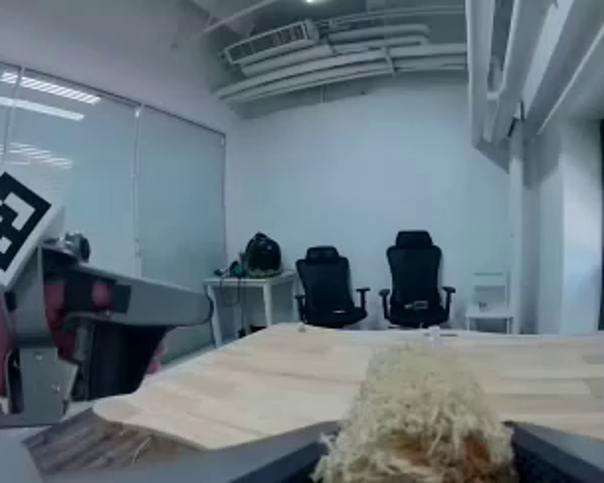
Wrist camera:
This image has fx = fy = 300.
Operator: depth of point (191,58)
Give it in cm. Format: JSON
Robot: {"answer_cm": 332.1}
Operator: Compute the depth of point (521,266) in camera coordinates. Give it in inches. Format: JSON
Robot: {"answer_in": 77.5}
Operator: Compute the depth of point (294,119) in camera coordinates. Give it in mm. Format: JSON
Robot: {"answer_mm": 3612}
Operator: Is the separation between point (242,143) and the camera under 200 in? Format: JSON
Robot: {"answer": true}
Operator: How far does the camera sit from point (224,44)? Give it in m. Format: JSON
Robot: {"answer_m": 3.559}
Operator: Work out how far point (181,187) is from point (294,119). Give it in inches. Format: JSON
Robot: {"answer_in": 56.9}
